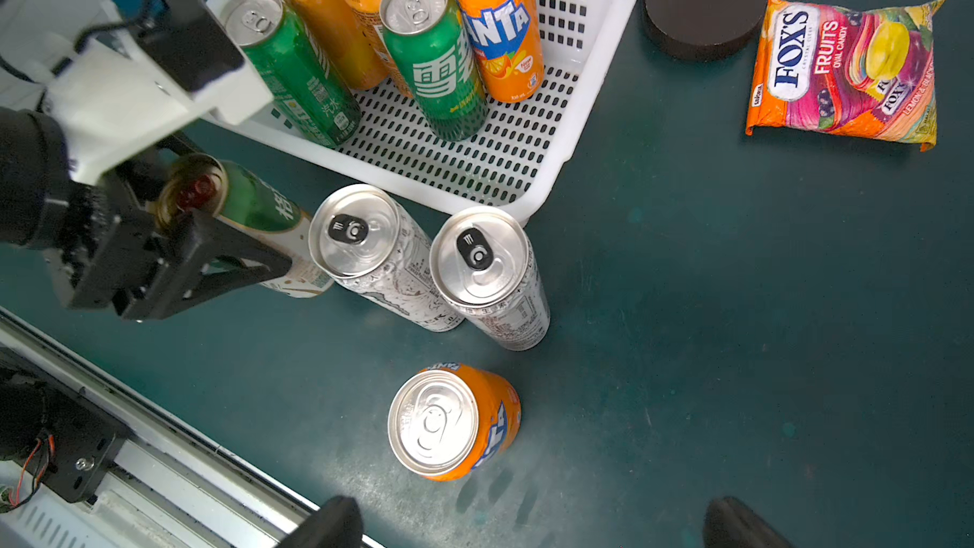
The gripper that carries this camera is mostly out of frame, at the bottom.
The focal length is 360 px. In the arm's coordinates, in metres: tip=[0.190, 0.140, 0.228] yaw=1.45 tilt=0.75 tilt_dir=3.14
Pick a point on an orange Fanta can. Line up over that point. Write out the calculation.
Orange Fanta can: at (445, 424)
Where the gripper would land: (553, 457)
Offset right in the image ≈ -0.057 m
Offset up in the image ≈ 0.023 m
Image right, in the arm's axes = (cos(yaw), sin(yaw)) = (cos(1.45), sin(1.45)) = (0.121, 0.993)
Image up, in the arm's axes = (-sin(yaw), cos(yaw)) = (-0.993, 0.121)
Move = offset right × image right + offset up × image up = -0.057 × (0.121, 0.993) + 0.023 × (-0.993, 0.121) = (-0.030, -0.054) m
Goal = tip + move = (0.190, 0.140) + (-0.030, -0.054) = (0.160, 0.086) m
Distance to move = √((-0.030)² + (-0.054)²) = 0.062 m
Lined up before the move (within 0.02 m)? 0.062 ≥ 0.02, so no
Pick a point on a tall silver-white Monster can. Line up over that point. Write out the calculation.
Tall silver-white Monster can: at (362, 235)
Where the gripper would land: (553, 457)
Offset right in the image ≈ -0.102 m
Offset up in the image ≈ 0.119 m
Image right, in the arm's axes = (cos(yaw), sin(yaw)) = (cos(1.45), sin(1.45)) = (0.121, 0.993)
Image up, in the arm's axes = (-sin(yaw), cos(yaw)) = (-0.993, 0.121)
Move = offset right × image right + offset up × image up = -0.102 × (0.121, 0.993) + 0.119 × (-0.993, 0.121) = (-0.131, -0.087) m
Goal = tip + move = (0.190, 0.140) + (-0.131, -0.087) = (0.059, 0.053) m
Distance to move = √((-0.131)² + (-0.087)²) = 0.157 m
Lined up before the move (within 0.02 m)? 0.157 ≥ 0.02, so no
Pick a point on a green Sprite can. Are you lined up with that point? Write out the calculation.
Green Sprite can: at (440, 77)
Where the gripper would land: (553, 457)
Offset right in the image ≈ -0.088 m
Offset up in the image ≈ 0.282 m
Image right, in the arm's axes = (cos(yaw), sin(yaw)) = (cos(1.45), sin(1.45)) = (0.121, 0.993)
Image up, in the arm's axes = (-sin(yaw), cos(yaw)) = (-0.993, 0.121)
Move = offset right × image right + offset up × image up = -0.088 × (0.121, 0.993) + 0.282 × (-0.993, 0.121) = (-0.291, -0.053) m
Goal = tip + move = (0.190, 0.140) + (-0.291, -0.053) = (-0.101, 0.087) m
Distance to move = √((-0.291)² + (-0.053)²) = 0.296 m
Lined up (within 0.02 m)? 0.296 ≥ 0.02, so no
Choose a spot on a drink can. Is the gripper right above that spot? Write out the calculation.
Drink can: at (261, 216)
Where the gripper would land: (553, 457)
Offset right in the image ≈ -0.194 m
Offset up in the image ≈ 0.149 m
Image right, in the arm's axes = (cos(yaw), sin(yaw)) = (cos(1.45), sin(1.45)) = (0.121, 0.993)
Image up, in the arm's axes = (-sin(yaw), cos(yaw)) = (-0.993, 0.121)
Move = offset right × image right + offset up × image up = -0.194 × (0.121, 0.993) + 0.149 × (-0.993, 0.121) = (-0.171, -0.175) m
Goal = tip + move = (0.190, 0.140) + (-0.171, -0.175) = (0.019, -0.035) m
Distance to move = √((-0.171)² + (-0.175)²) = 0.245 m
Lined up (within 0.02 m)? 0.245 ≥ 0.02, so no
